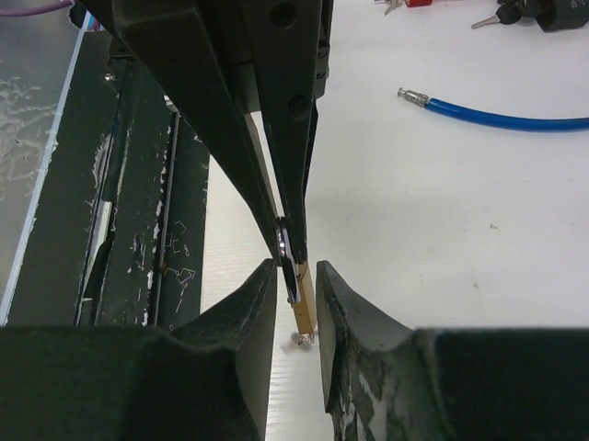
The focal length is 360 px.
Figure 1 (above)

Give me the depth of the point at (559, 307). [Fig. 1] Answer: 30.0 cm from the camera.
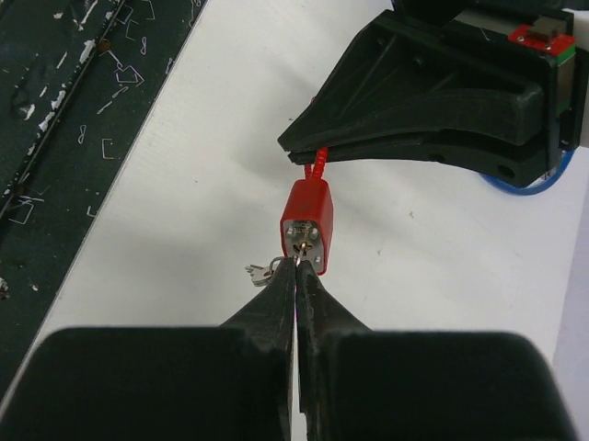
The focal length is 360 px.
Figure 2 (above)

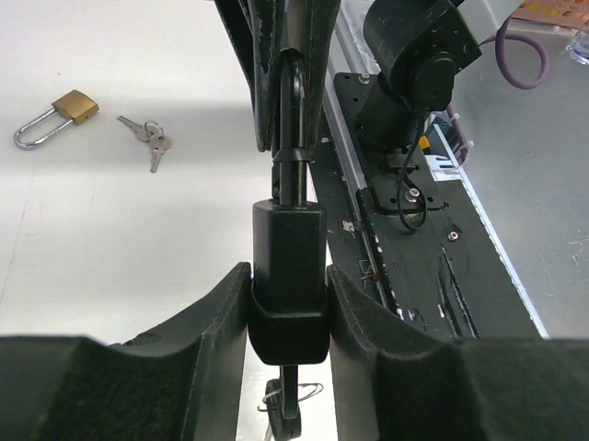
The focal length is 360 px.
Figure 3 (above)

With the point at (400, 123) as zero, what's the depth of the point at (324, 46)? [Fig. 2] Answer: The gap is 15.2 cm.
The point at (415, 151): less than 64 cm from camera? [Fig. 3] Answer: yes
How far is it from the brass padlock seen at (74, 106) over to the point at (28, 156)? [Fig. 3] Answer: My estimate is 6.1 cm.
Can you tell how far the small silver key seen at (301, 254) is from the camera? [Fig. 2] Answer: Close to 15.5 cm.
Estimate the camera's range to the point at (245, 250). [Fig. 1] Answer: Estimated at 32.5 cm.
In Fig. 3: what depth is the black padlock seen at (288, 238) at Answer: Roughly 10.7 cm.
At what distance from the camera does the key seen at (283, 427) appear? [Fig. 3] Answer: It's roughly 12.3 cm from the lens.
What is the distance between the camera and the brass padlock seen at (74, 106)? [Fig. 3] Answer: 32.4 cm.
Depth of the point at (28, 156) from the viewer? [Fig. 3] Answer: The depth is 30.0 cm.
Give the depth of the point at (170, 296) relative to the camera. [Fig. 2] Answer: I'd say 24.5 cm.
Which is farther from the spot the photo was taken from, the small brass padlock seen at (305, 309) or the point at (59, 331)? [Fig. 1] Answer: That would be the small brass padlock seen at (305, 309).
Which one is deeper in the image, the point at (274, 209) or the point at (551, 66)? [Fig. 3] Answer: The point at (551, 66) is the farther one.
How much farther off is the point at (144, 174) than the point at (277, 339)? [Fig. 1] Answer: Roughly 6.4 cm farther from the camera.
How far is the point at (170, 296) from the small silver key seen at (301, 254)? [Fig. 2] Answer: Looks like 13.1 cm.
